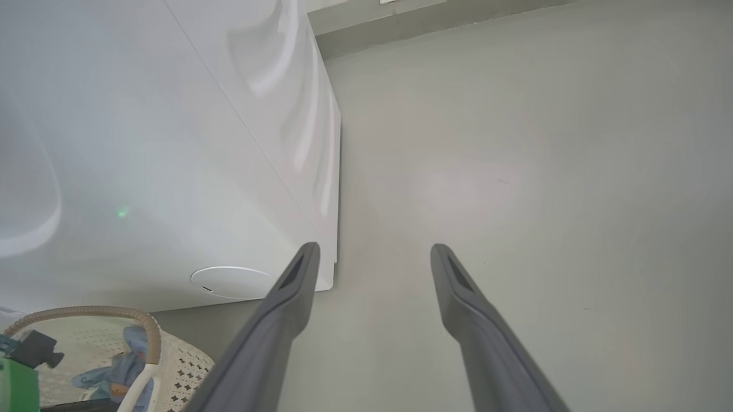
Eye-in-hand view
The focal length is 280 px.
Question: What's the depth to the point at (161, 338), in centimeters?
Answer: 27.5 cm.

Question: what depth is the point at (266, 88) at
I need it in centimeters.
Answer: 26.6 cm.

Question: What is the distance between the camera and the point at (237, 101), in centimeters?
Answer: 21.4 cm.

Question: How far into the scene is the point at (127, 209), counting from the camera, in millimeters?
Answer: 227 mm.

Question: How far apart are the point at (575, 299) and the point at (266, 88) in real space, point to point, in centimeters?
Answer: 41.6 cm.

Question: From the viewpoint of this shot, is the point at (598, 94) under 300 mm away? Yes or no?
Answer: No.

